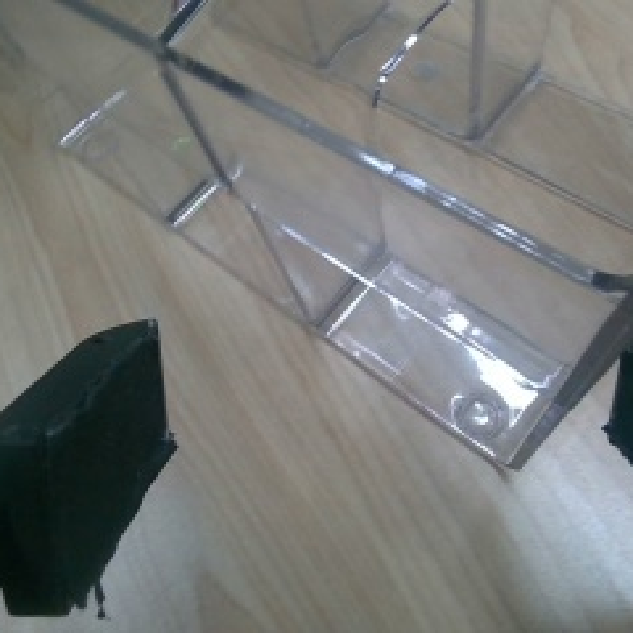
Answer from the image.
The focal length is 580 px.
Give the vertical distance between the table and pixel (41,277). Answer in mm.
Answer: 0 millimeters
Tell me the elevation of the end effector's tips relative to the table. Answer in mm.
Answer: 78 millimeters
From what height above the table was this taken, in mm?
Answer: 183 millimeters
